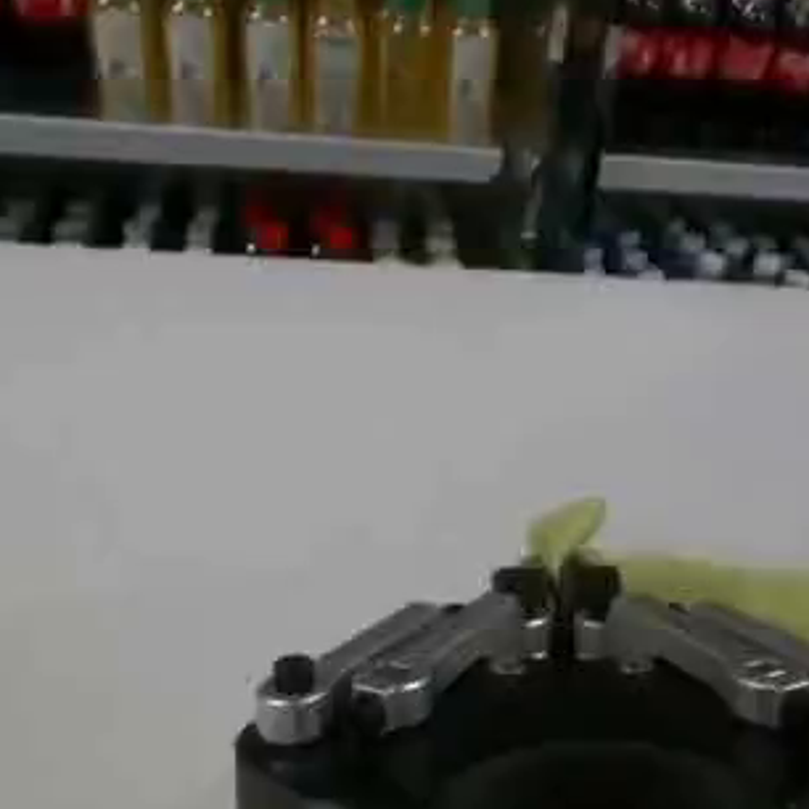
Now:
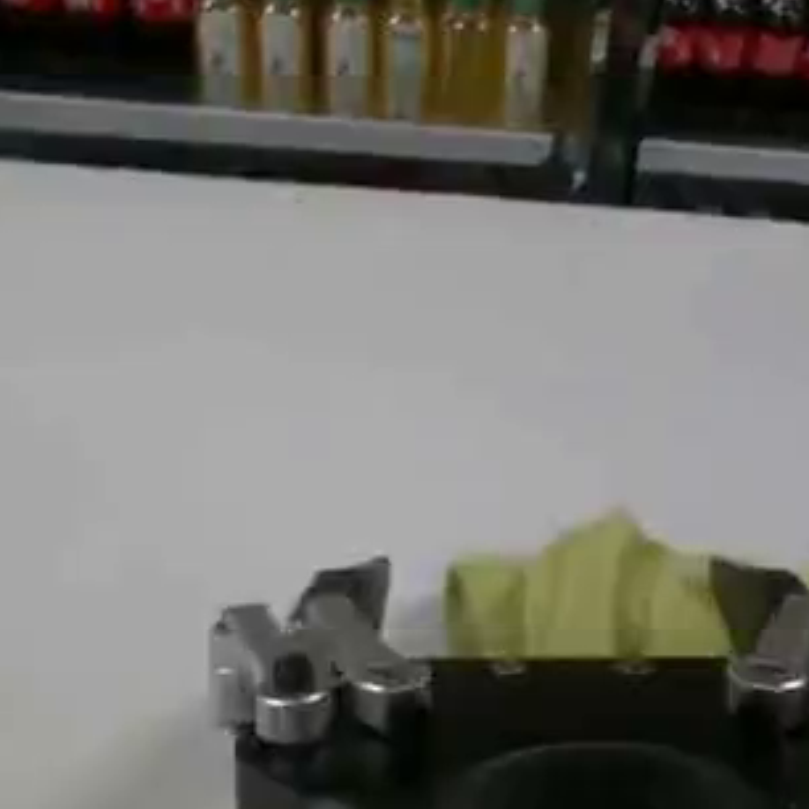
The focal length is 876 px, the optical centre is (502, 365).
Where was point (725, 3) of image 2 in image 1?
[692, 5]
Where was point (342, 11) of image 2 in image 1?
[262, 11]
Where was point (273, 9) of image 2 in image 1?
[181, 8]
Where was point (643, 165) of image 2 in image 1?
[603, 183]
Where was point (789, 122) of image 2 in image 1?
[758, 134]
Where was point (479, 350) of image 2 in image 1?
[423, 521]
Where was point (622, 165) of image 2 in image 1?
[580, 183]
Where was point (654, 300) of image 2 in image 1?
[644, 415]
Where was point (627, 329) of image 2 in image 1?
[615, 467]
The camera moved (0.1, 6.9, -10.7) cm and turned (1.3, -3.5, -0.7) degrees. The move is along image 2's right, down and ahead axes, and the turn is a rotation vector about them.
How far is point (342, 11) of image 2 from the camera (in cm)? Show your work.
Same point in image 1: (262, 11)
Lens distortion: small
Without the rotation = (262, 11) rotated by (-1.3, 3.5, 0.7) degrees = (325, 36)
Shift in y = 36 − 11 = 25 px
Pixels from centre = 36 − 365 = -329 px
Depth = (focal length × move down − pixels from centre × move ahead) ÷ shift = (876 × 6.9 − (-329) × (-10.7)) ÷ 25 = (6044.4 − 3520.3) ÷ 25 = 2524.1 ÷ 25 = 101.0 cm
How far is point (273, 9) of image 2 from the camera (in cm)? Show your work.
Same point in image 1: (181, 8)
Lens distortion: small
Without the rotation = (181, 8) rotated by (-1.3, 3.5, 0.7) degrees = (247, 34)
Shift in x = 247 − 273 = -26 px
Pixels from centre = 247 − 502 = -255 px
Depth = (focal length × move right − pixels from centre × move ahead) ÷ shift = (876 × 0.1 − (-255) × (-10.7)) ÷ (-26) = (87.6 − 2728.5) ÷ (-26) = -2640.9 ÷ (-26) = 101.6 cm
